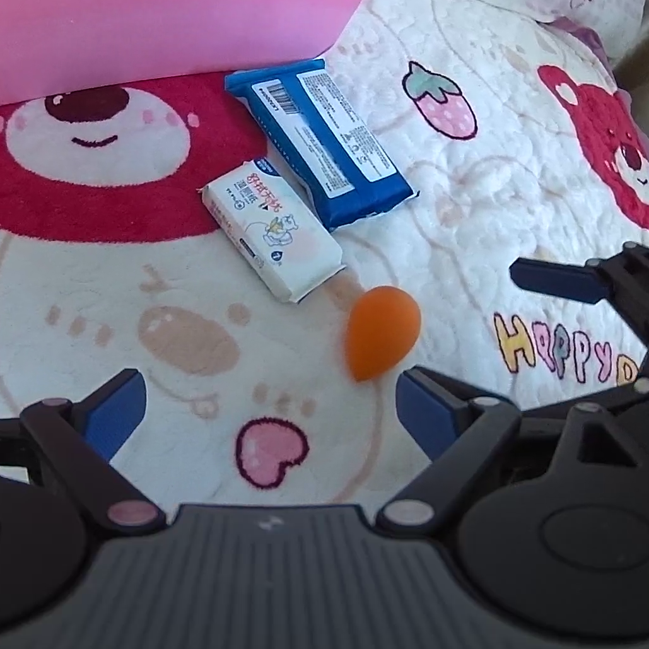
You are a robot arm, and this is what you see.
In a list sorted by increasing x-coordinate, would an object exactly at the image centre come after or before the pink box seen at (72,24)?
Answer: After
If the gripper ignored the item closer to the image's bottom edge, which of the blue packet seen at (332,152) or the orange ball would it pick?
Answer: The blue packet
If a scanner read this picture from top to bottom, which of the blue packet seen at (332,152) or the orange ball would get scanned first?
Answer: The blue packet
